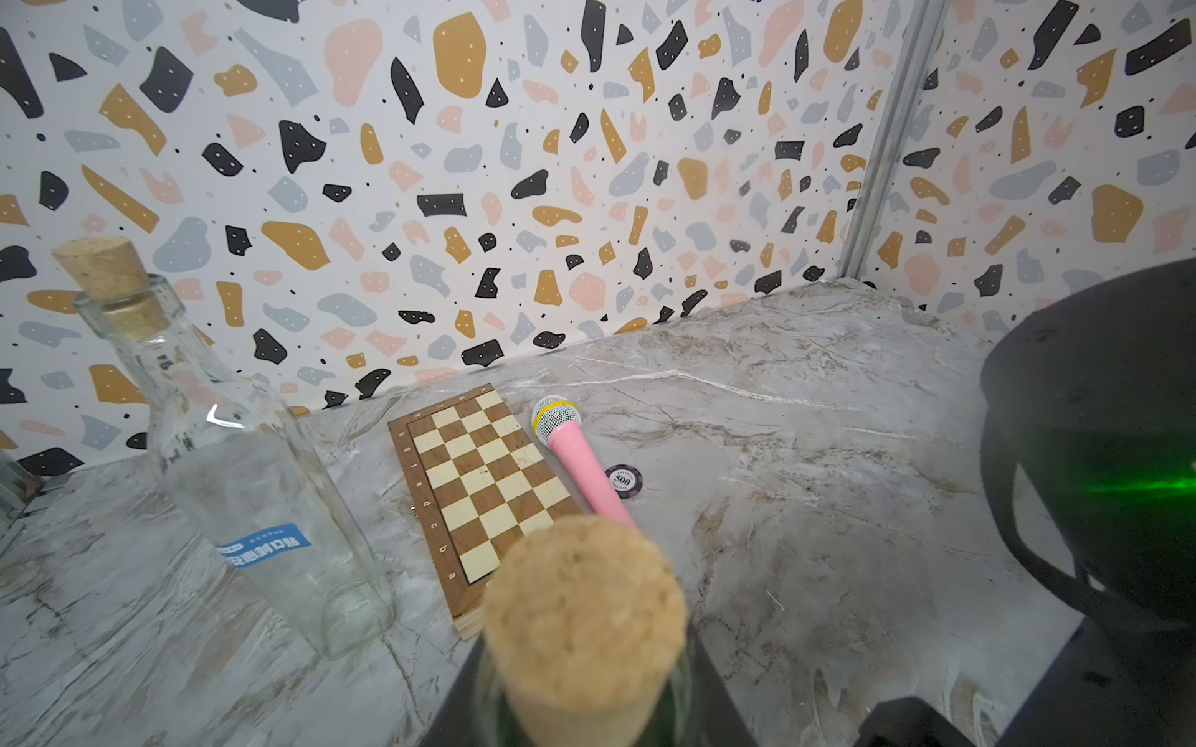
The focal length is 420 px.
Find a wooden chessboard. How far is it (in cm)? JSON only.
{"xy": [488, 491], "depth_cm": 37.4}
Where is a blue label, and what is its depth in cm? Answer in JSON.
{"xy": [284, 538], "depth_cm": 22.8}
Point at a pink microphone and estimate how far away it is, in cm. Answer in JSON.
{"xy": [558, 418], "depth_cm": 42.1}
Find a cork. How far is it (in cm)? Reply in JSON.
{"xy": [101, 260], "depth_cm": 15.8}
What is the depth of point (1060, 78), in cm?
48.1
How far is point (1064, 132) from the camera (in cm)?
48.6
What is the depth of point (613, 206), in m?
0.561
